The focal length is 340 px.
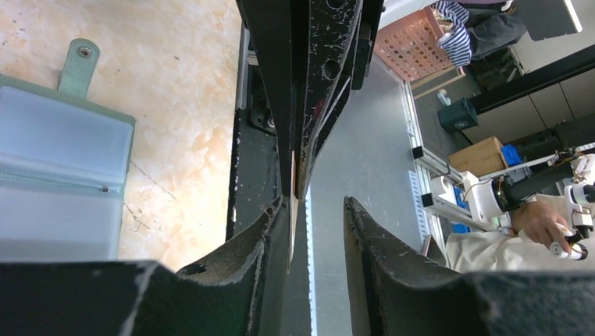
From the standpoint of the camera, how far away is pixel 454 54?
80.6 centimetres

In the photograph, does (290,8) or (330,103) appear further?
(330,103)

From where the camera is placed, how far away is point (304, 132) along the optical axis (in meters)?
0.175

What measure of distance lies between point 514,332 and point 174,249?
1.091 feet

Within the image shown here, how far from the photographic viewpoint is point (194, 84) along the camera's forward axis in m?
0.407

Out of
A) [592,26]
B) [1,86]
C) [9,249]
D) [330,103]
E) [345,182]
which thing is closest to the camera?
[330,103]

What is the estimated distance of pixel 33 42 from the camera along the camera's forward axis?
294 millimetres

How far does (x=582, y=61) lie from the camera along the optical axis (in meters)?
3.423

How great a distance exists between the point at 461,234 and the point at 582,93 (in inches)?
156.67

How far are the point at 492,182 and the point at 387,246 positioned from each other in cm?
102.5

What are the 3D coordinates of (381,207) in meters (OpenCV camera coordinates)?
(0.159, 0.075, 0.631)

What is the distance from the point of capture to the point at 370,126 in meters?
0.707

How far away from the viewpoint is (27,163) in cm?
26.3

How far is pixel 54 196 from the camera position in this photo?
26.5 centimetres

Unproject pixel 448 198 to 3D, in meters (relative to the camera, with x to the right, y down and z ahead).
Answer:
(0.397, 0.080, 0.865)

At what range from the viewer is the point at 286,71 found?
161 millimetres

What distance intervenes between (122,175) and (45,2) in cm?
17.2

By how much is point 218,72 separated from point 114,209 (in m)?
0.228

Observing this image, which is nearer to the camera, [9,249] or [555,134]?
[9,249]

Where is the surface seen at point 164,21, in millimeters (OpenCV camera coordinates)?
(-159, -175, 405)

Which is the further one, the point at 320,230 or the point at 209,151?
the point at 320,230

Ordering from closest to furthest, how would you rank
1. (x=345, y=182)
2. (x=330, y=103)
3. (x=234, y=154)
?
(x=330, y=103) < (x=234, y=154) < (x=345, y=182)

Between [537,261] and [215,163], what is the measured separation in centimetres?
91.9
